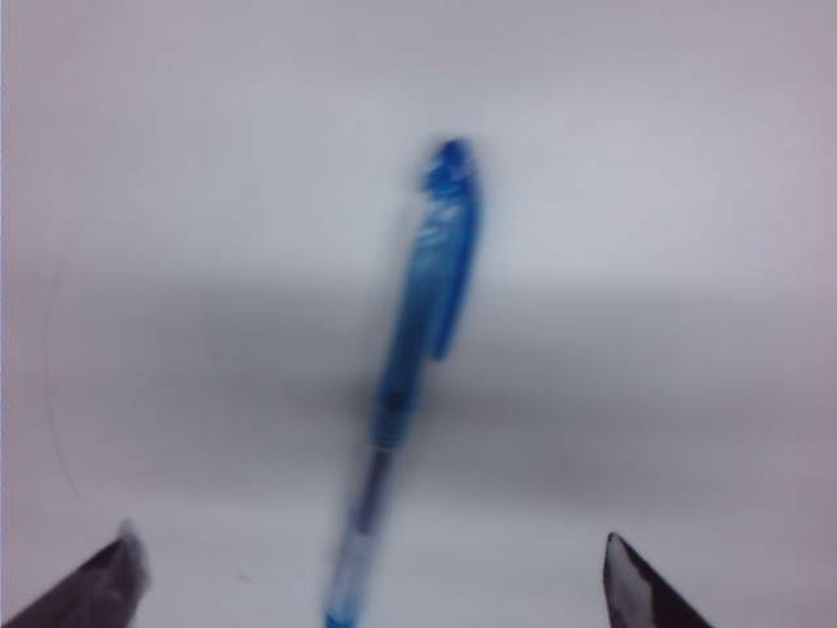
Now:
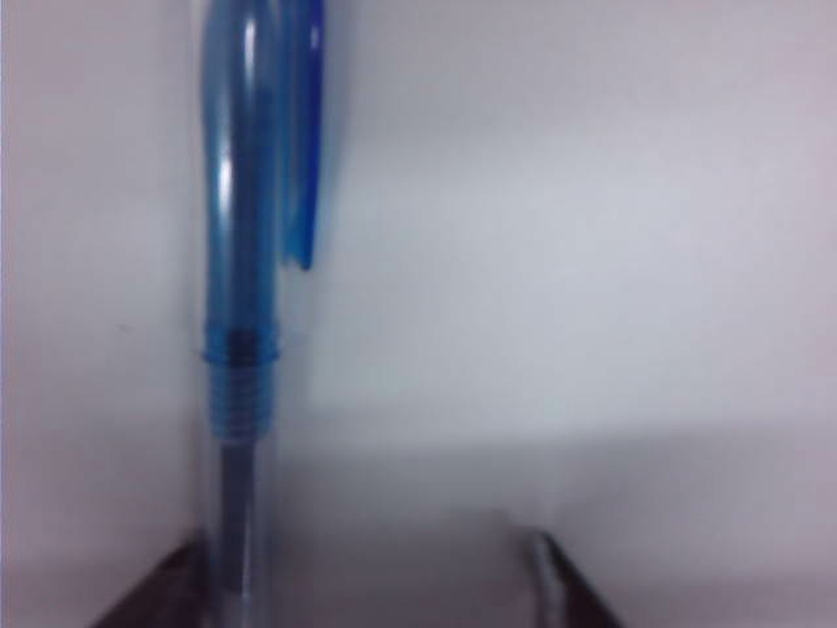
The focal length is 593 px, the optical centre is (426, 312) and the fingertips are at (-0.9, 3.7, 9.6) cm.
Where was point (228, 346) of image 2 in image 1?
[388, 398]
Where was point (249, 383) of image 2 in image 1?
[395, 420]
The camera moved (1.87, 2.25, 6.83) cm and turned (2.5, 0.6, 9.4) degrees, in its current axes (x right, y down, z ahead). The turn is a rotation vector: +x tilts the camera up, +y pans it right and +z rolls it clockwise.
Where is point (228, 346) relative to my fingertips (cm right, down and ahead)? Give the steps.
Match in image 1: (388, 398)
Lens distortion: small
With the camera's turn undone = (388, 398) rotated by (-2.5, -0.6, -9.4) degrees = (398, 430)
Disparity in x = 398 − 228 = 170 px
Pixels from centre = 398 − 426 = -28 px
Depth = (focal length × move right − pixels from centre × move ahead) / disparity = (593 × 1.87 − (-28) × 6.83) / 170 = (1108.91 − (-191.24)) / 170 = 1300.15 / 170 = 7.6 cm
Right of the camera = (x − centre x) × depth / focal length = (228 − 426) × 7.6 / 593 = -2.5 cm
Down from the camera = (y − centre y) × depth / focal length = (346 − 312) × 7.6 / 593 = 0.4 cm
From the fingertips = (right, down, depth) − fingertips = (-2.5, 0.4, 7.6) − (-0.9, 3.7, 9.6) = (-1.6, -3.3, -2.0) cm
Between the fingers? no
